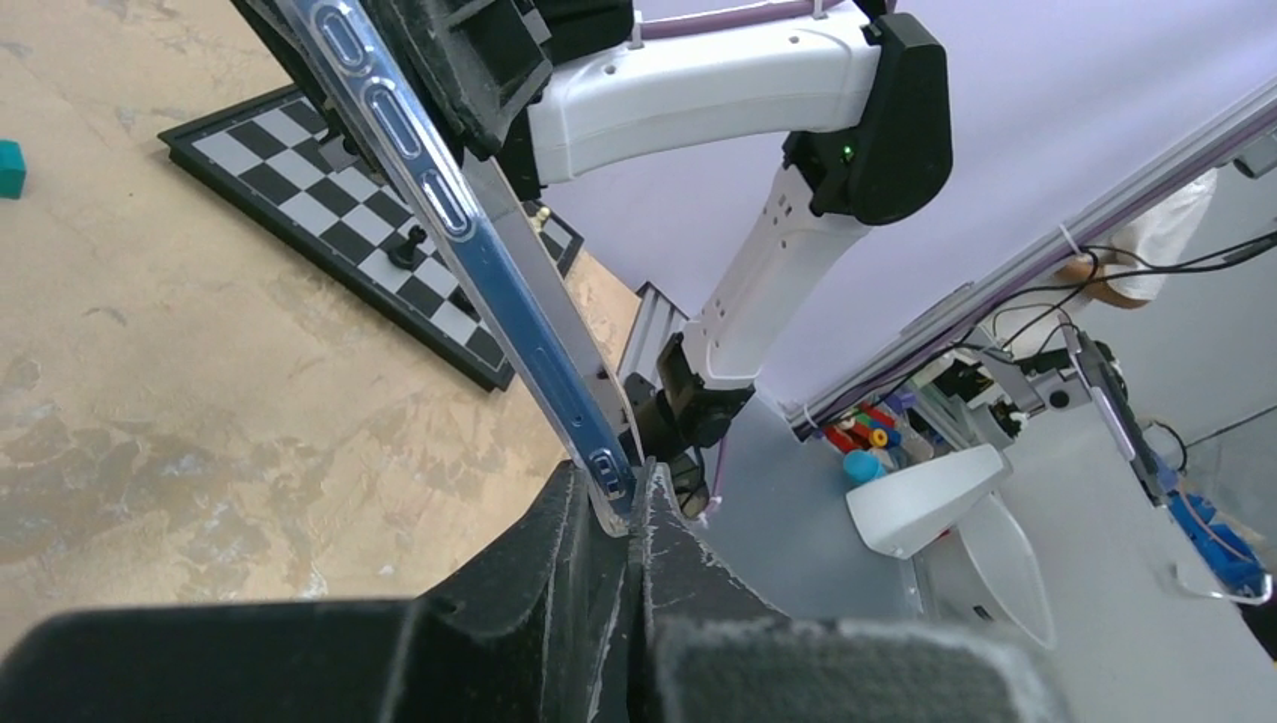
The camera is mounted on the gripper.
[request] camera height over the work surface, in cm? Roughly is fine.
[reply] 40 centimeters
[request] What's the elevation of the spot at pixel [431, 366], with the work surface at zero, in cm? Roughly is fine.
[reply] 0 centimeters
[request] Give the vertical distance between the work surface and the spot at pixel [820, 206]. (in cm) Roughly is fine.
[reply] 31 centimeters
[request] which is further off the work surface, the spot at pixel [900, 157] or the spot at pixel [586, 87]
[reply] The spot at pixel [900, 157]
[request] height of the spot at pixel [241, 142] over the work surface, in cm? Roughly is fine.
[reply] 2 centimeters
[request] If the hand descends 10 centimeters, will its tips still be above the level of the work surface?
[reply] Yes
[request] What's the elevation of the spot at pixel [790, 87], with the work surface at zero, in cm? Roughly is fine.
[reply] 35 centimeters
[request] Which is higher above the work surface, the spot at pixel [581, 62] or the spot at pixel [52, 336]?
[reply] The spot at pixel [581, 62]
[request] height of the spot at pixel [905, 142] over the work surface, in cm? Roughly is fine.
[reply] 38 centimeters
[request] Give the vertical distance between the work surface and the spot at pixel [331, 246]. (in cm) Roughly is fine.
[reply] 2 centimeters
